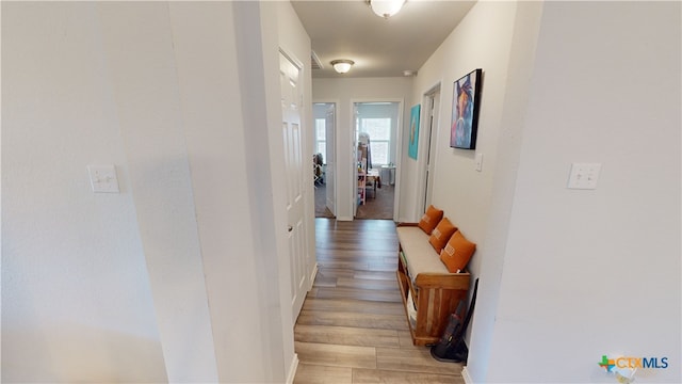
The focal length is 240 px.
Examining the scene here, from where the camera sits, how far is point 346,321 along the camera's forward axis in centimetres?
199

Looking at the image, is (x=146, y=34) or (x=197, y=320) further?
(x=197, y=320)

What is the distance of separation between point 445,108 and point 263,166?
72.8 inches

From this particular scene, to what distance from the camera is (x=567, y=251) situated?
3.68 feet

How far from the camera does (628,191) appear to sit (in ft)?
3.40

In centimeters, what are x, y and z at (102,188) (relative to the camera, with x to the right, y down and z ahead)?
(-96, -1, 98)

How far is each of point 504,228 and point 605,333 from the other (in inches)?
29.9

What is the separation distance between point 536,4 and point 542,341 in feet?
5.06

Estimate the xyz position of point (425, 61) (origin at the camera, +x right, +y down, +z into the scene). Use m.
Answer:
(1.03, -1.59, 2.98)

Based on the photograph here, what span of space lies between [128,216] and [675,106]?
2.22 meters

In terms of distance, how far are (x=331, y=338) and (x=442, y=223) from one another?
1274mm

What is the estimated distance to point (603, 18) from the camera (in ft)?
2.97

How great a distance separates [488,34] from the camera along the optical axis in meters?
1.50

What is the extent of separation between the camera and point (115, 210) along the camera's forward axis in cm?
100

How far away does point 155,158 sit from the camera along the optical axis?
2.47 feet

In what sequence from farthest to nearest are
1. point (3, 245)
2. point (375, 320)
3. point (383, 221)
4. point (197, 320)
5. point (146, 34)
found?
point (383, 221) > point (375, 320) > point (3, 245) > point (197, 320) > point (146, 34)

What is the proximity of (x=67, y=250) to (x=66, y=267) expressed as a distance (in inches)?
3.6

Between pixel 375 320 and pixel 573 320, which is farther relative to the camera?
pixel 375 320

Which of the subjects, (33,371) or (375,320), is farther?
(375,320)

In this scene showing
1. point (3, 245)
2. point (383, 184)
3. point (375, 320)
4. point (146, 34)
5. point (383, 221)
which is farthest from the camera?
point (383, 184)

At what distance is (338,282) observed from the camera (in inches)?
98.9

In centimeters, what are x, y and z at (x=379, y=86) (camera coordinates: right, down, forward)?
(62, -168, 391)

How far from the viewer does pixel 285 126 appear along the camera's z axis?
1554mm
